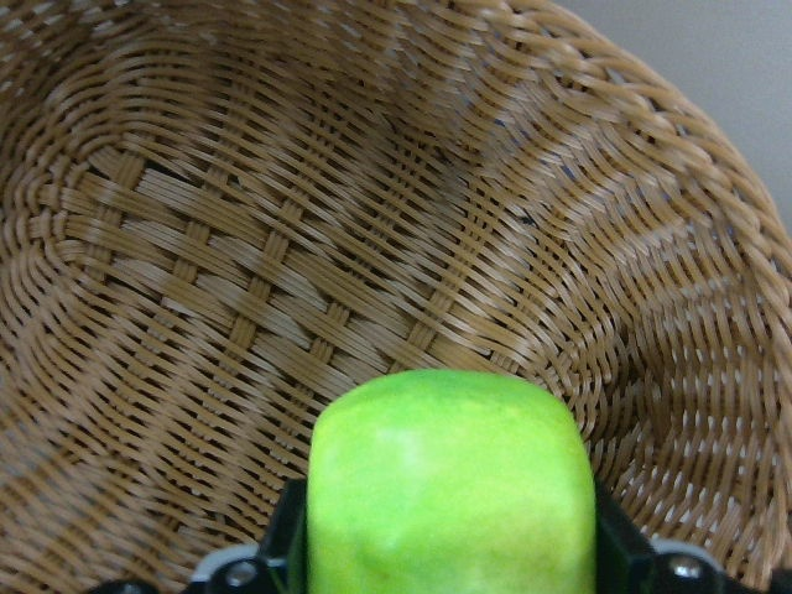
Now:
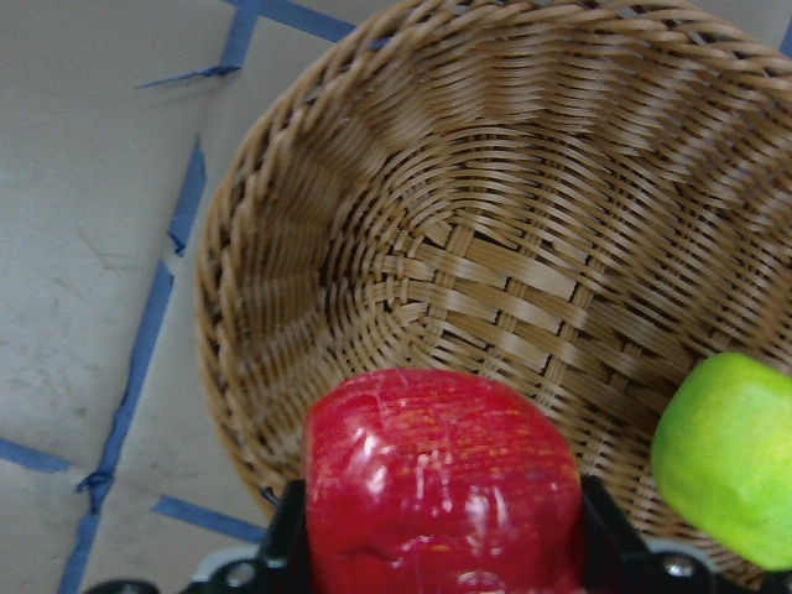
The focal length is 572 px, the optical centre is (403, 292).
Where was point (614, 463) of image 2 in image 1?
hidden
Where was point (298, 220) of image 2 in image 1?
out of view
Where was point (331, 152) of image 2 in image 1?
out of view
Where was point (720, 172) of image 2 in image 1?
[420, 99]
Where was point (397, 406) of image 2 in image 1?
out of view
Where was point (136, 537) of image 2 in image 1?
out of view
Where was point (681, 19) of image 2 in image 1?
out of view
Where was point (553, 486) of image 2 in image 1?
moved
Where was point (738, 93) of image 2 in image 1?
out of view
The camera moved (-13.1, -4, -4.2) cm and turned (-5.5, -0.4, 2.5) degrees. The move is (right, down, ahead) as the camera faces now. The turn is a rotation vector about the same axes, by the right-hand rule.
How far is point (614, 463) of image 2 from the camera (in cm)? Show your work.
Match in image 1: hidden, so can't triangulate
Depth ~ 27.2 cm
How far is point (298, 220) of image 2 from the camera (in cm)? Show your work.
Match in image 1: out of view, so can't triangulate
Depth ~ 22.9 cm
